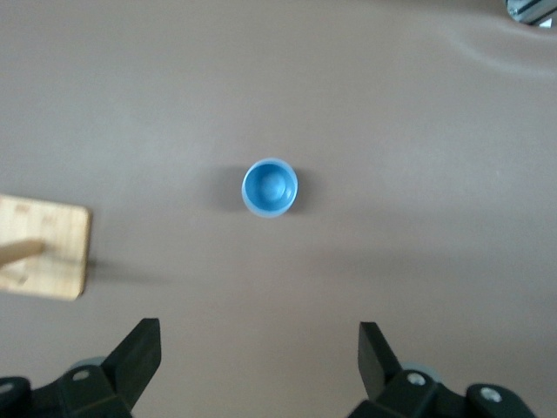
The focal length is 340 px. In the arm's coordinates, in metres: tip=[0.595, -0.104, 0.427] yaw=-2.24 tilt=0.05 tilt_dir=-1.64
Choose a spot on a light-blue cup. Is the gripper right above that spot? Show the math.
Light-blue cup: at (270, 185)
Where the gripper would land: (265, 233)
Offset right in the picture ≈ 0.009 m
Offset up in the picture ≈ 0.085 m
Picture right, in the arm's axes = (cos(yaw), sin(yaw)) = (cos(-2.24), sin(-2.24)) = (-0.620, -0.784)
Picture up, in the arm's axes = (-sin(yaw), cos(yaw)) = (0.784, -0.620)
Move = offset right * picture right + offset up * picture up = 0.009 * (-0.620, -0.784) + 0.085 * (0.784, -0.620) = (0.061, -0.060) m
New position = tip + move = (0.595, -0.104) + (0.061, -0.060) = (0.656, -0.164) m
Length of the move = sqrt(0.061^2 + (-0.060)^2) = 0.086 m
Lined up (within 0.02 m)? 0.086 >= 0.02, so no
